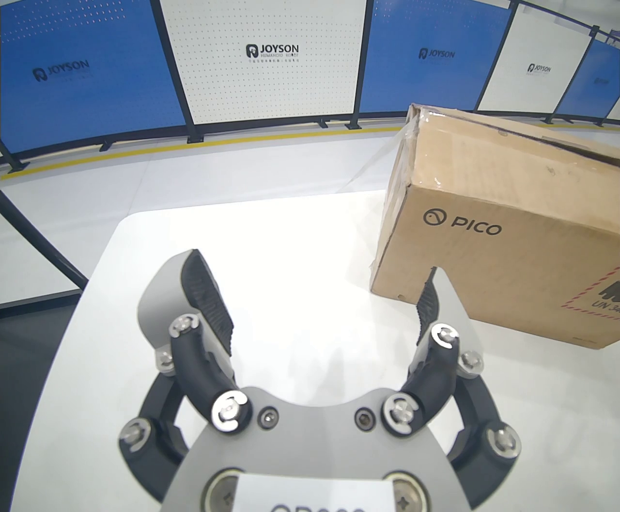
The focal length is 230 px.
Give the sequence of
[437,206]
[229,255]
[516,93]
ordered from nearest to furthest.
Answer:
[437,206], [229,255], [516,93]

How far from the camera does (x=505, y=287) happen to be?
0.23m

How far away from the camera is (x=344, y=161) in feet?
5.92

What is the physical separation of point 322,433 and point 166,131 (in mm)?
2460

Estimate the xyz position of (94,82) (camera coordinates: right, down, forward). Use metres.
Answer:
(-1.570, -1.219, 1.475)

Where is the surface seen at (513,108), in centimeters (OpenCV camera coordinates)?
(237.1, -178.0, 258.4)

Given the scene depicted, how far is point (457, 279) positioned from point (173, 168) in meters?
1.97

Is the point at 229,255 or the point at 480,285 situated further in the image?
the point at 229,255

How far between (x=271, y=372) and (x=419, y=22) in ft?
8.88

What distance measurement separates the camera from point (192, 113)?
6.017ft

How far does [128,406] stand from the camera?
21.2 centimetres

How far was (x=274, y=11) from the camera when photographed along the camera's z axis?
1.51m

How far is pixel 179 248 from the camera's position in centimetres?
34.8

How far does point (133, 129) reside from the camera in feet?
5.83

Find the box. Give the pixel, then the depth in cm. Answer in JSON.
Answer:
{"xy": [509, 242], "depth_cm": 18.5}

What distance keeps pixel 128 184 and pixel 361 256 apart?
1.83 meters

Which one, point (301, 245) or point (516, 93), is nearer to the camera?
point (301, 245)

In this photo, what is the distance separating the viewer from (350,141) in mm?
2054
